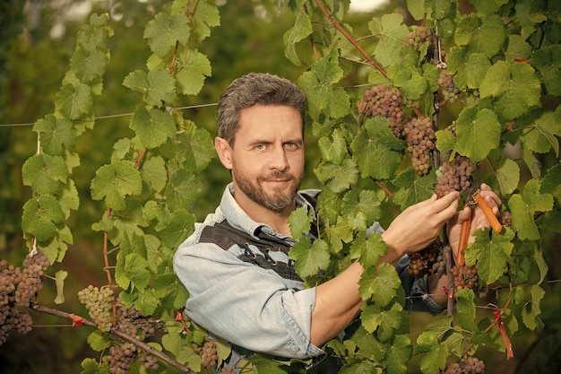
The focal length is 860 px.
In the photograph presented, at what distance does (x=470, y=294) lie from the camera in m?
2.17

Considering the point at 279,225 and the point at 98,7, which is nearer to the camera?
the point at 279,225

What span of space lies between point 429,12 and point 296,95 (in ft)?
1.35

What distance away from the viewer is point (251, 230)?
2371 mm

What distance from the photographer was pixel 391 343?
2.27 metres

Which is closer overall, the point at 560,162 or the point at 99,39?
the point at 560,162

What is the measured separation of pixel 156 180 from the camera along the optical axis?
261 centimetres

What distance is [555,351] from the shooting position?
4.39 meters

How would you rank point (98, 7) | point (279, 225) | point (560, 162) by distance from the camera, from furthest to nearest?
point (98, 7), point (279, 225), point (560, 162)

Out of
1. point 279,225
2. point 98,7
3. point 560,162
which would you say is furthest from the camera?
point 98,7

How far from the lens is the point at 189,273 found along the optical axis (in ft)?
7.54

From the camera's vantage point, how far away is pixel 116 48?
22.6ft

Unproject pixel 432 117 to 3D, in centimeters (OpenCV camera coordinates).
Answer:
(40, -18, 229)

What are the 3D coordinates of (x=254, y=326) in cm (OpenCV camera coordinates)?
(-7, 35, 214)

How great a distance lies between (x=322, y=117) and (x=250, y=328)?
2.03 ft

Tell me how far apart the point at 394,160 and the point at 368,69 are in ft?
8.53

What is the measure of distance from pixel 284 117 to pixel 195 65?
43 centimetres

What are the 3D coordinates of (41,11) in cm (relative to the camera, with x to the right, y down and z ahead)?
(-197, -145, 712)

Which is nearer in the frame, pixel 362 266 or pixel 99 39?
pixel 362 266

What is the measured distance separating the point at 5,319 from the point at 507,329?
1.45 m

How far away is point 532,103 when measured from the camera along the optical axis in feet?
6.93

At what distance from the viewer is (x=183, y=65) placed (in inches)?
103

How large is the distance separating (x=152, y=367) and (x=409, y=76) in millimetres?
1129
